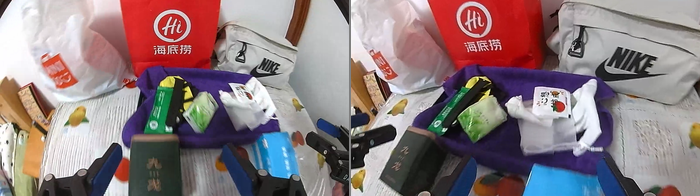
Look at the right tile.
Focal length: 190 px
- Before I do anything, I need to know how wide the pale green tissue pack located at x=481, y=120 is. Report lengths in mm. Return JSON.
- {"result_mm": 77}
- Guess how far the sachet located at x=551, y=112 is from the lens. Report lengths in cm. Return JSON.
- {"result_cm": 28.8}
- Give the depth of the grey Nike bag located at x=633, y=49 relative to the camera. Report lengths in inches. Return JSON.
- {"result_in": 11.6}
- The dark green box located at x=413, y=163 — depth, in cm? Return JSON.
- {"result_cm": 23.2}
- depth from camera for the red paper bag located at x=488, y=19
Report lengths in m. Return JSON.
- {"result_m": 0.332}
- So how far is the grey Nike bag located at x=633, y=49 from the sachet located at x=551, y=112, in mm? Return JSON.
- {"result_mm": 192}
